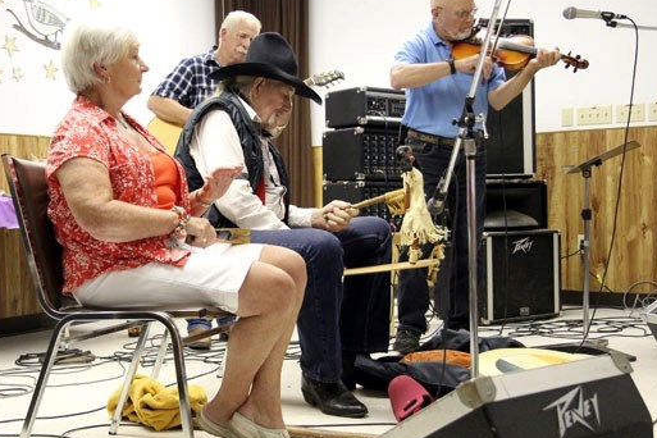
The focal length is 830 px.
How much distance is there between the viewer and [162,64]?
516 centimetres

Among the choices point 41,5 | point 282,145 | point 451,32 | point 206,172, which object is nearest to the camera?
point 206,172

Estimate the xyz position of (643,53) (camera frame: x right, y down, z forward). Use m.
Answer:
(1.71, -0.90, 4.47)

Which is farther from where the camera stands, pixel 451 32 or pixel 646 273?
pixel 646 273

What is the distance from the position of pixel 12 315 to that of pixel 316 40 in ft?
9.09

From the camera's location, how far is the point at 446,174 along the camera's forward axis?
2.09 meters

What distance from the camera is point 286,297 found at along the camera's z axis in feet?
5.78

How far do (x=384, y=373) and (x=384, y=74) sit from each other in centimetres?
328

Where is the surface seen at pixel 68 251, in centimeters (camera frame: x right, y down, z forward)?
(-56, 7, 179)

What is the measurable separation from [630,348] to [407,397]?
1448 millimetres

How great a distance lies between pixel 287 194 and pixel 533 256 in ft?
6.98

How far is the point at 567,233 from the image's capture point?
15.6ft

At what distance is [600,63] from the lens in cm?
461

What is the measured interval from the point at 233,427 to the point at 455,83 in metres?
1.75

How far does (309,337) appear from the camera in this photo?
2213 millimetres

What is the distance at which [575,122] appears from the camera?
4713mm

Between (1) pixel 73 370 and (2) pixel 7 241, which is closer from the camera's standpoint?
(1) pixel 73 370

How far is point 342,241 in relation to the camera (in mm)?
2471

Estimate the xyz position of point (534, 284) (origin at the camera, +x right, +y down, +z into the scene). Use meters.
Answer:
(1.06, 0.34, 4.22)

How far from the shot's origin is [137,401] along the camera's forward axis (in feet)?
7.36

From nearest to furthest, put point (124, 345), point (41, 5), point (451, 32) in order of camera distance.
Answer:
point (451, 32), point (124, 345), point (41, 5)

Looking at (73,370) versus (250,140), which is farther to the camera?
(73,370)

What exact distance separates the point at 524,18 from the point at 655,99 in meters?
0.87
